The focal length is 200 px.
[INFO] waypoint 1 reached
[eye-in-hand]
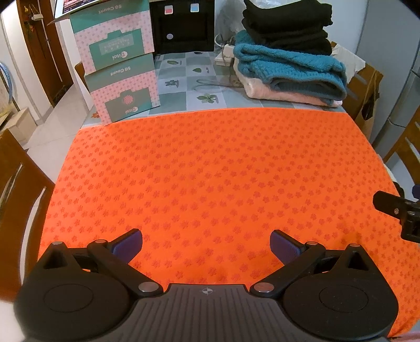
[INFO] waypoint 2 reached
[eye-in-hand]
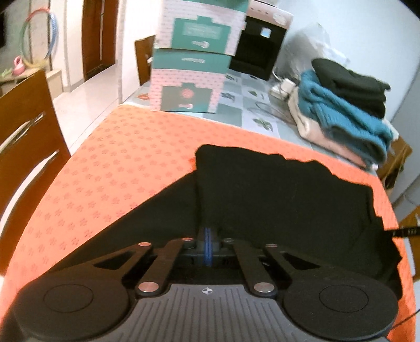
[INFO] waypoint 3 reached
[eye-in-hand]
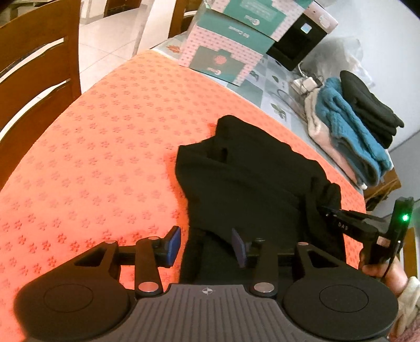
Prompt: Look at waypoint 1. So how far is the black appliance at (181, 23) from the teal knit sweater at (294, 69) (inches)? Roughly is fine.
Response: 22 in

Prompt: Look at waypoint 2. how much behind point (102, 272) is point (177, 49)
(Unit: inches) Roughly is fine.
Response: 10 in

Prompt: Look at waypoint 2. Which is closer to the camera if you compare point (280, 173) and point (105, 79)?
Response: point (280, 173)

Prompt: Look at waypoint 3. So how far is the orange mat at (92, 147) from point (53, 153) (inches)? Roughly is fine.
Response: 2 in

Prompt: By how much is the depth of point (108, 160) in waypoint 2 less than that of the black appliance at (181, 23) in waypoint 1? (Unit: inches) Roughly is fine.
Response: 13 in

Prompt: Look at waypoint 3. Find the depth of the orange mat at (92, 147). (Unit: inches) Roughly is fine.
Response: 9 in

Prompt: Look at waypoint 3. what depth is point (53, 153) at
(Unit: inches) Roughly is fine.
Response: 7 in

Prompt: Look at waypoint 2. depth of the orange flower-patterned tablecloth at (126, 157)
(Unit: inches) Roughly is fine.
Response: 12 in

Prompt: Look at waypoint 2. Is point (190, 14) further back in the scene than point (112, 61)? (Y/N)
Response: N

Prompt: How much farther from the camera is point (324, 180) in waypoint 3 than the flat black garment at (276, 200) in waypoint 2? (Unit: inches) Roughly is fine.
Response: 4 in

